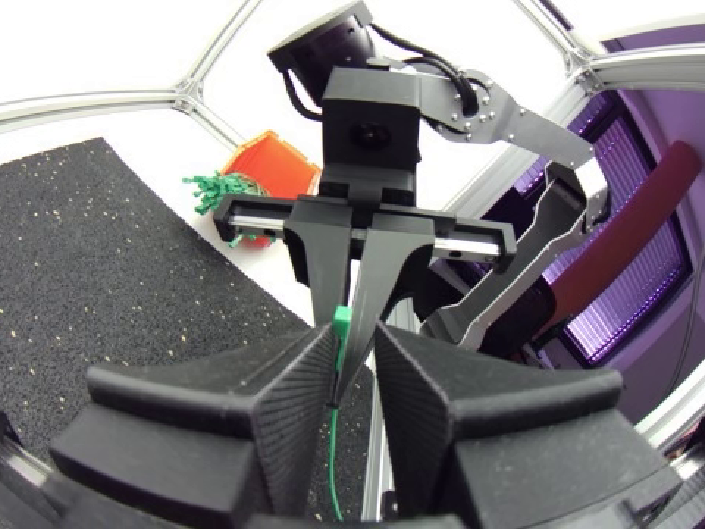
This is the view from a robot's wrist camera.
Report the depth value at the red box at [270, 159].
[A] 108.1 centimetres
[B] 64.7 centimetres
[B] 64.7 centimetres
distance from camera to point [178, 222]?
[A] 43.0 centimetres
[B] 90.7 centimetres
[A] 43.0 centimetres
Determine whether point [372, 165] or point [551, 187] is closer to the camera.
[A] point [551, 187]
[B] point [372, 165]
[B] point [372, 165]
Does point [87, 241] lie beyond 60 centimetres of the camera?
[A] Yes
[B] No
[B] No
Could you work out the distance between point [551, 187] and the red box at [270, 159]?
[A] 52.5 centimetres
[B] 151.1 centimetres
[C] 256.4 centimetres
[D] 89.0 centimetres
[A] 52.5 centimetres
